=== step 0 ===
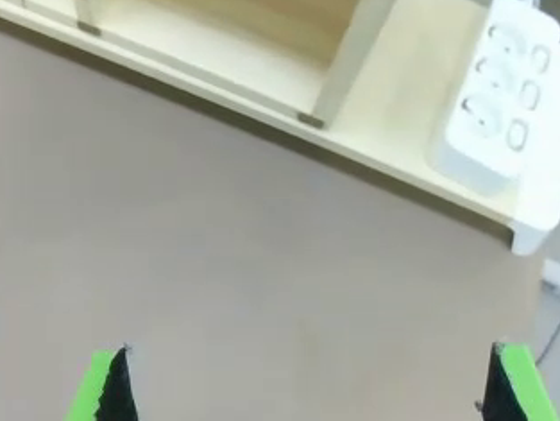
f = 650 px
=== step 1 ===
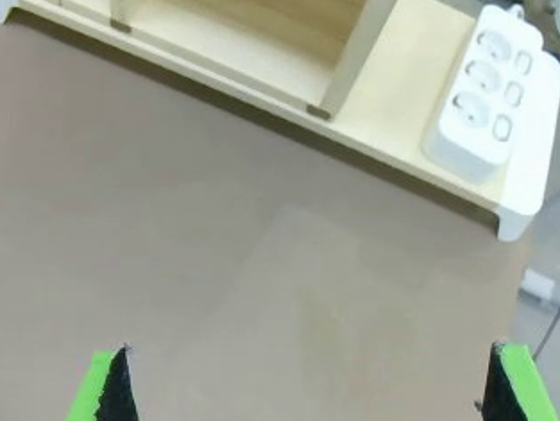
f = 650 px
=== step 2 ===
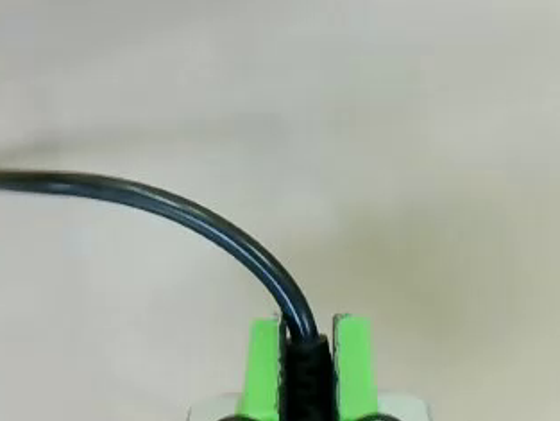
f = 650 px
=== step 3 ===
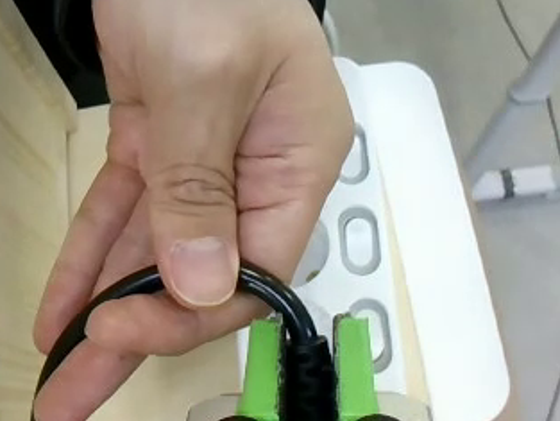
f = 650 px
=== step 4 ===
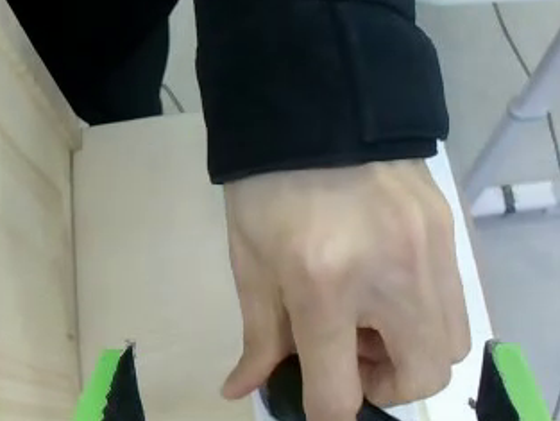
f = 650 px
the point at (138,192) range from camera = 13.2 inches
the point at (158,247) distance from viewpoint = 12.9 inches
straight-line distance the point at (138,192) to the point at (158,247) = 1.3 inches
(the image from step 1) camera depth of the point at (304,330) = 21.2 inches
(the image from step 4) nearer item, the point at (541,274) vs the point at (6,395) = The point at (6,395)
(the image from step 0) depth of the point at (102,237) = 19.5 inches
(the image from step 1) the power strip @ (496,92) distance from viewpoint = 21.8 inches
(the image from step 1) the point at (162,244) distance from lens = 21.4 inches
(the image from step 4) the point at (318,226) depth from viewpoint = 8.1 inches
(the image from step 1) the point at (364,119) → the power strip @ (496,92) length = 4.9 inches
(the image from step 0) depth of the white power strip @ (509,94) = 19.3 inches
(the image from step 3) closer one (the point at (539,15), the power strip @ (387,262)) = The power strip @ (387,262)
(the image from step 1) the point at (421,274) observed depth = 22.7 inches
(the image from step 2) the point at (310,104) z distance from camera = 10.7 inches
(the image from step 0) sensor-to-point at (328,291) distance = 20.2 inches
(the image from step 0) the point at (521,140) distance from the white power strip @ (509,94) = 1.6 inches
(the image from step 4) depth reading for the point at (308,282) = 8.0 inches
